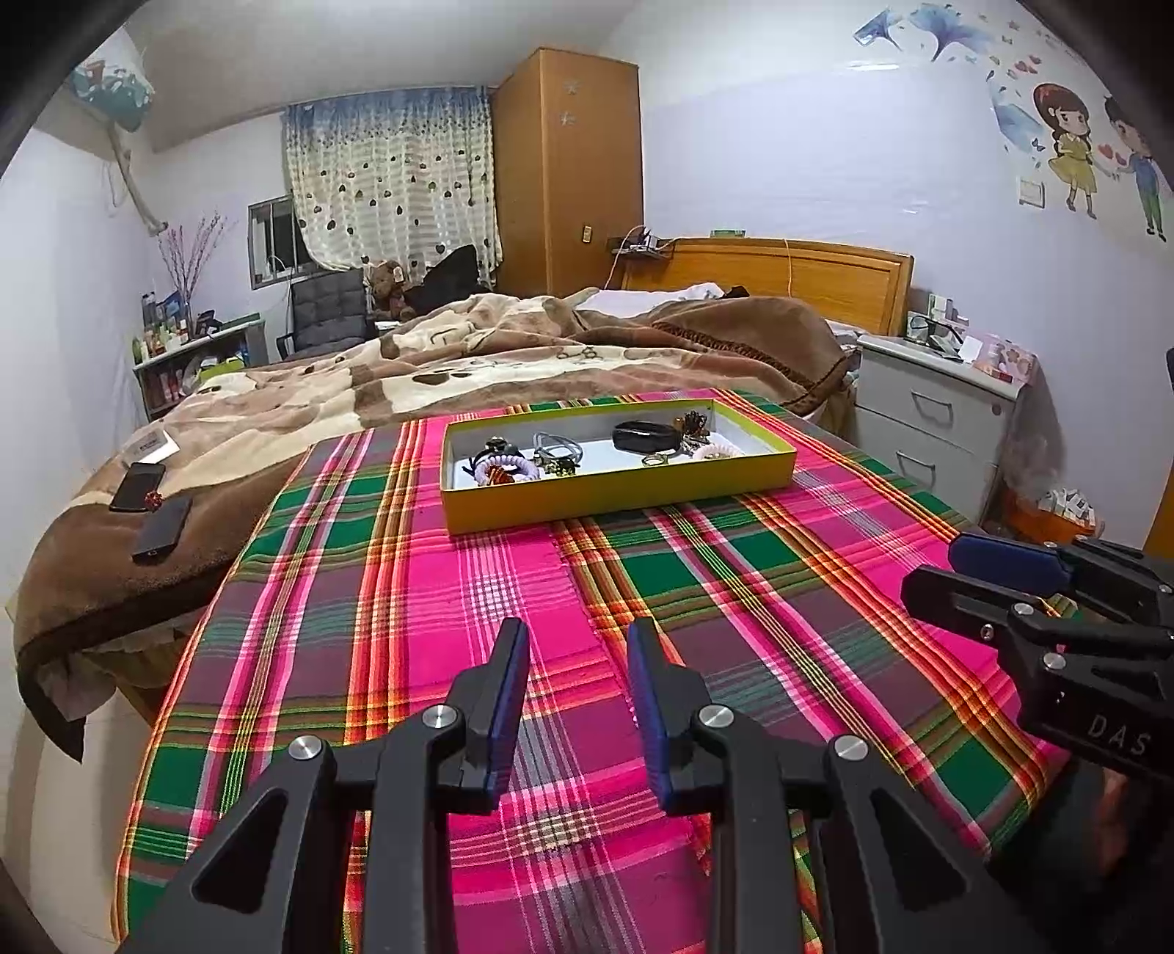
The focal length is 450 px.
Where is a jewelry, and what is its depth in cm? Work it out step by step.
Pixel: (511, 465)
Opposite edges: (474, 471), (534, 465)
Size in pixels = sqrt((534 - 474)**2 + (471 - 465)**2) = 60 px
True size ~ 5.0 cm
Depth = focal length * true size / size in pixels = 450 * 5.0 / 60 = 37.5 cm
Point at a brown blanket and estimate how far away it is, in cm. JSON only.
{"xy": [242, 432], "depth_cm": 63.8}
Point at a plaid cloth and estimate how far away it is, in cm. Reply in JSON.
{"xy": [344, 621], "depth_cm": 22.6}
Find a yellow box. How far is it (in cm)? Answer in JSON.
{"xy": [768, 465], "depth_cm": 33.9}
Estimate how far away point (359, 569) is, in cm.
26.9
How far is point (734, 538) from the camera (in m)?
0.294
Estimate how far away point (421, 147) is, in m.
1.918
